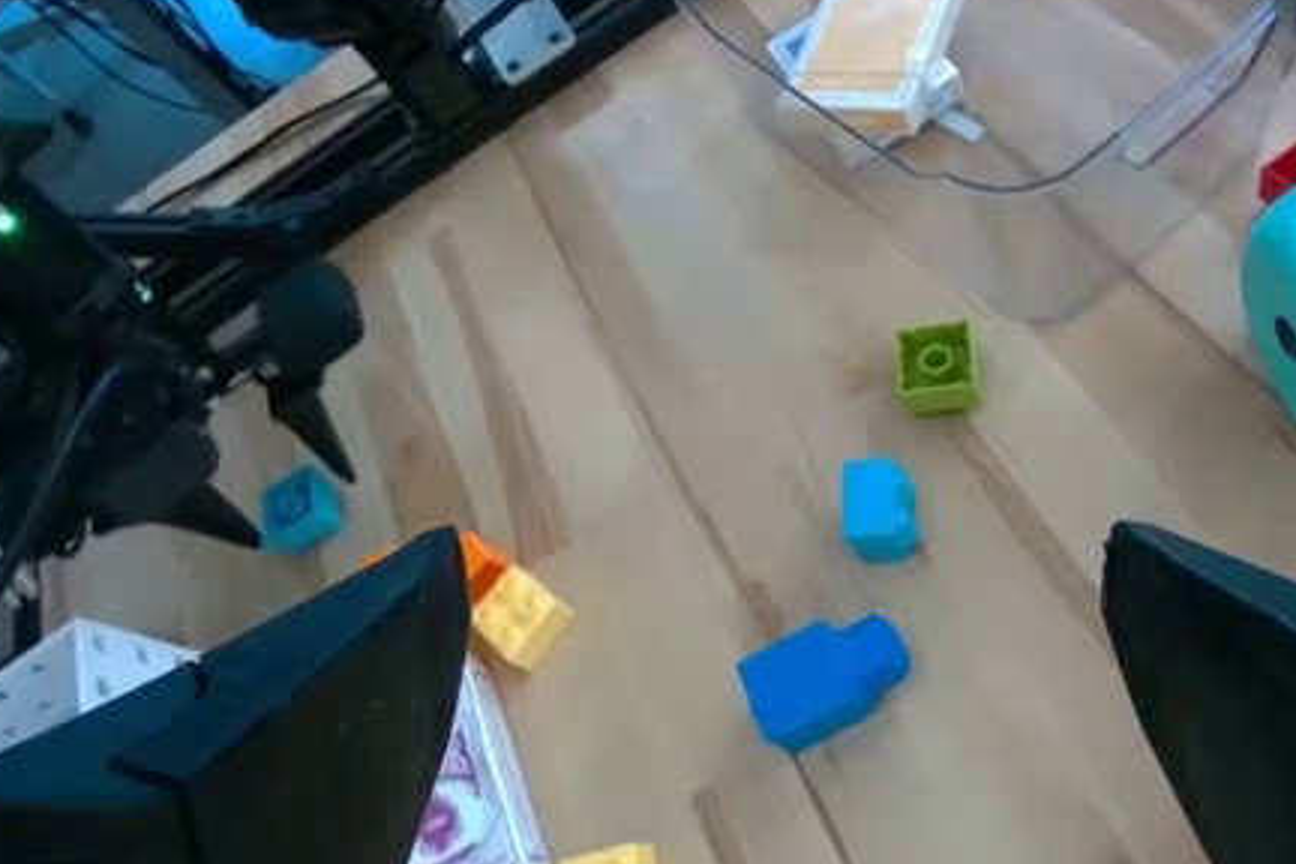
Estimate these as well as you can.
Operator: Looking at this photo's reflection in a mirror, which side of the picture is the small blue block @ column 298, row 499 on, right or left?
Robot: right
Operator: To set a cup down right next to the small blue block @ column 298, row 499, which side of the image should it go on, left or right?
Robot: left
